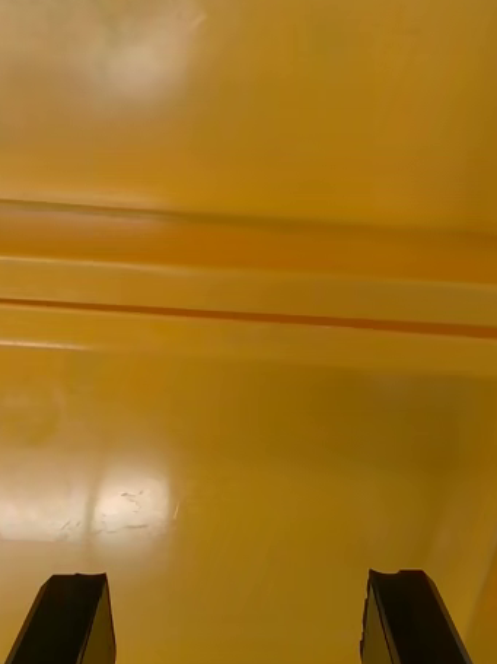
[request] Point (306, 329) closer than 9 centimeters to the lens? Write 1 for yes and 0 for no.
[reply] 0
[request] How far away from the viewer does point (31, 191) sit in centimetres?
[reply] 23.2 centimeters
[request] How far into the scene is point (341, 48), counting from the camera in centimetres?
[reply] 22.0 centimeters
